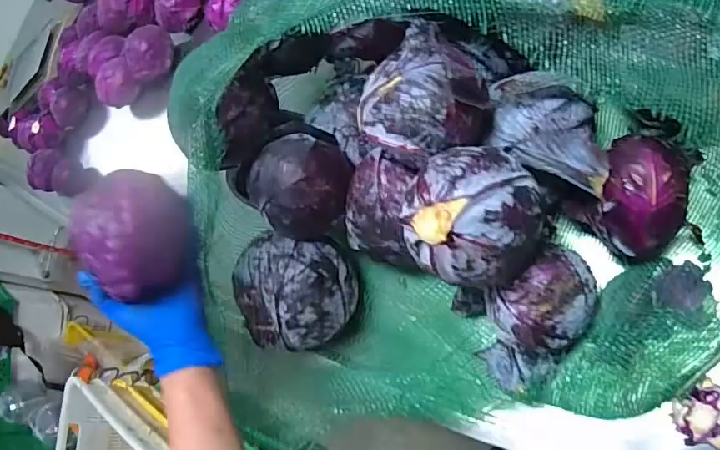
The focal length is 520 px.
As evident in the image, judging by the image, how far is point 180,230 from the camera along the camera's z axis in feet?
1.593

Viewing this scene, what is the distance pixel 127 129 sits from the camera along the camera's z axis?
45.43 inches

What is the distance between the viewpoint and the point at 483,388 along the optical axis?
0.509 meters

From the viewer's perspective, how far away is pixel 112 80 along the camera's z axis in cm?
103.4

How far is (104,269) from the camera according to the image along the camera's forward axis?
16.60 inches

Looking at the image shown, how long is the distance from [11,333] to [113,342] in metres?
0.497

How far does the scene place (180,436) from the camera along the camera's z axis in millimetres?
410

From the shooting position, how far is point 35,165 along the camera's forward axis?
1.146m

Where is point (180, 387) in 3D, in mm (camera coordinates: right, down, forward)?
(-171, 145, 437)

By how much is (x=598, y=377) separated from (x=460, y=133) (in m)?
0.280

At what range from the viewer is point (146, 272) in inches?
17.68

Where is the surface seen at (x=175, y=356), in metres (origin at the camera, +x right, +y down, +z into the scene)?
(-0.187, 0.126, 0.476)

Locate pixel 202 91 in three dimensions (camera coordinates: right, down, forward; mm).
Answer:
(-178, -145, 537)

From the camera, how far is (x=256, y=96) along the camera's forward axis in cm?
57.0
